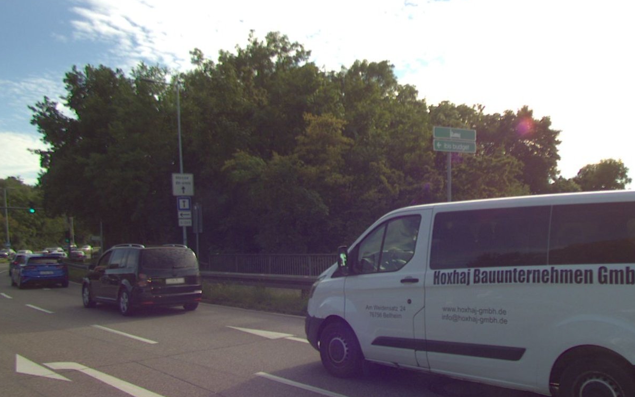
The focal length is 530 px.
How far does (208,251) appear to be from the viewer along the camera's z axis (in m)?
30.0

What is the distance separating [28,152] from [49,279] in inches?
699

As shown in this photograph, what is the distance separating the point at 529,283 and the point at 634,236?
88 centimetres

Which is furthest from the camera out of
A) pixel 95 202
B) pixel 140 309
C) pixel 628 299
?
pixel 95 202

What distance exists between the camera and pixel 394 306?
5.35 m

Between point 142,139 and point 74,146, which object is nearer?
point 142,139

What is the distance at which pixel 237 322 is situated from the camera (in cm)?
1099

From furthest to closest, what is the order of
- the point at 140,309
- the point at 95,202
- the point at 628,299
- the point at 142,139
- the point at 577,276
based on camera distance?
the point at 95,202
the point at 142,139
the point at 140,309
the point at 577,276
the point at 628,299

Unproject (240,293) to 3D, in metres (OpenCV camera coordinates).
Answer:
(-2.10, 2.56, 14.63)

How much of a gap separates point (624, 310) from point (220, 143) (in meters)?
23.0

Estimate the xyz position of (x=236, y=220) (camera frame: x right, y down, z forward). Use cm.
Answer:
(-360, 99, 2411)

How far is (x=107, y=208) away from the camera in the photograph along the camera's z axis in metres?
31.0

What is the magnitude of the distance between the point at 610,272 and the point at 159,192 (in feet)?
88.8

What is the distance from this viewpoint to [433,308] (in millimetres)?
4965

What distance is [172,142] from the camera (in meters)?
27.5

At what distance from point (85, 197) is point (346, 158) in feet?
58.6

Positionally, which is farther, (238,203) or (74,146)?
(74,146)

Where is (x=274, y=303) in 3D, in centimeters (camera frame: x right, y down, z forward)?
(-104, 252, 1296)

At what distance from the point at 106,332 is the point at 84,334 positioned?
0.43 m

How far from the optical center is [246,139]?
22639 millimetres

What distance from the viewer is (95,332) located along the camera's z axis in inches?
396

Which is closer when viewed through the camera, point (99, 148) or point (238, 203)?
point (238, 203)

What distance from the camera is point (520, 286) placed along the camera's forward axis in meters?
4.34
